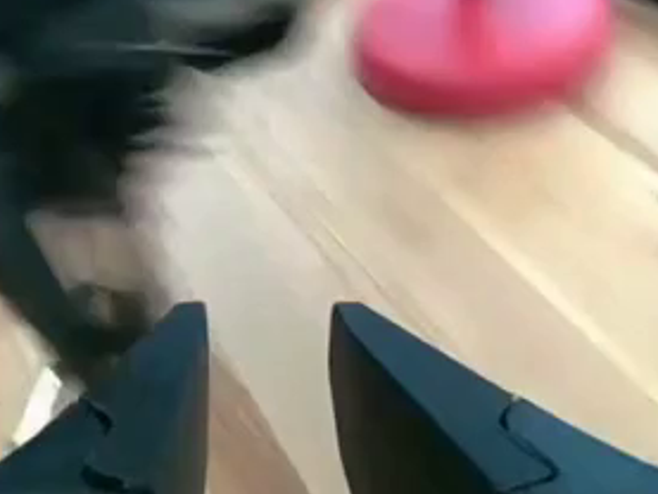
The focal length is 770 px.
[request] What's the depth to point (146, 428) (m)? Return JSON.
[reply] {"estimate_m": 0.07}
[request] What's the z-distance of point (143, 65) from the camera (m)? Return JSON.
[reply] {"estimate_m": 0.17}
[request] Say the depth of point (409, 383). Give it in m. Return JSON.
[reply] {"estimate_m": 0.08}
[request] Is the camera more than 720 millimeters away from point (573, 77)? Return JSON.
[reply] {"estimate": false}
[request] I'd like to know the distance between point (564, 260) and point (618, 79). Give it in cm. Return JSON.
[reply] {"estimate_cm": 13}
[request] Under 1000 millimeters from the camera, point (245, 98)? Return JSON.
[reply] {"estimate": true}
